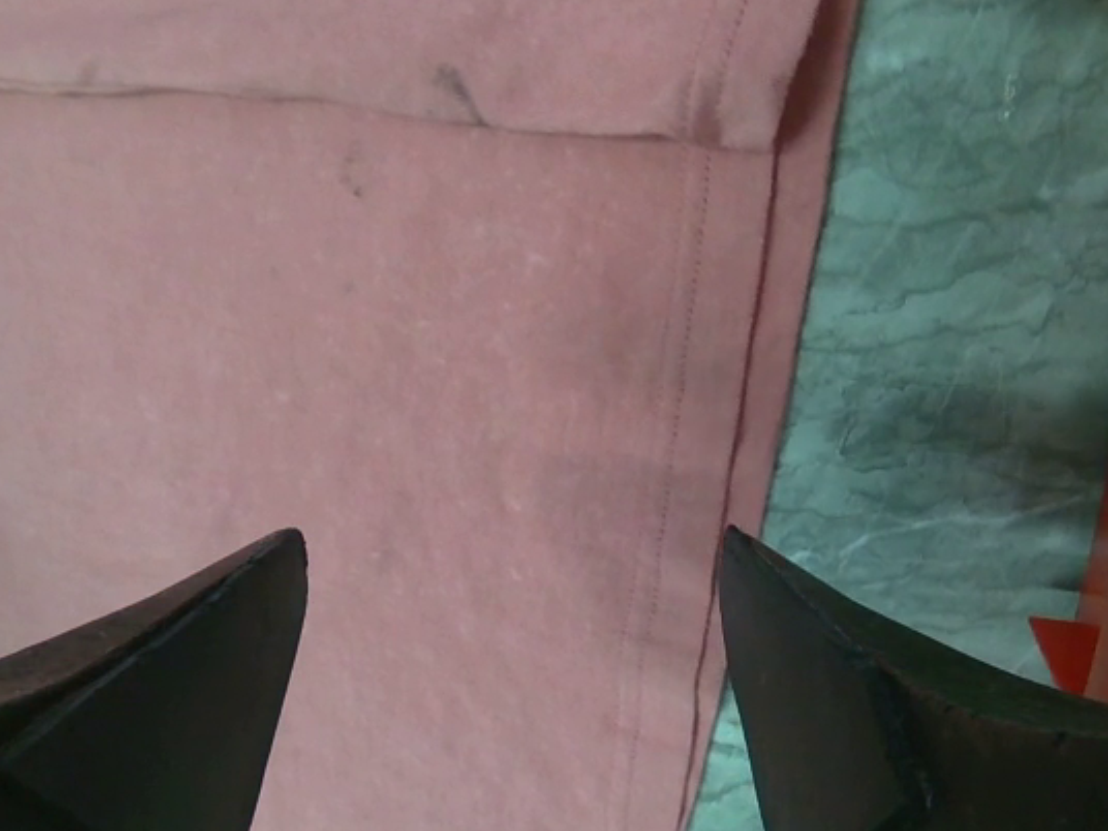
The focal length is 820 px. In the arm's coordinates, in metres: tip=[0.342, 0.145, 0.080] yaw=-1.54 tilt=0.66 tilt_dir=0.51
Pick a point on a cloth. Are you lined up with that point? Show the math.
Cloth: at (174, 325)
Going straight down, the gripper lands at: (607, 450)
Gap right in the picture ≈ -0.132 m
Gap up in the picture ≈ 0.025 m
Picture right, in the arm's axes = (cos(yaw), sin(yaw)) = (cos(-1.54), sin(-1.54)) = (0.031, -1.000)
Picture up, in the arm's axes = (-sin(yaw), cos(yaw)) = (1.000, 0.031)
Move = gap right × picture right + gap up × picture up = -0.132 × (0.031, -1.000) + 0.025 × (1.000, 0.031) = (0.021, 0.133) m
Target = tip + move = (0.342, 0.145) + (0.021, 0.133) = (0.363, 0.278) m
Distance to move = √(0.021² + 0.133²) = 0.135 m
Lined up (within 0.02 m)? 0.135 ≥ 0.02, so no
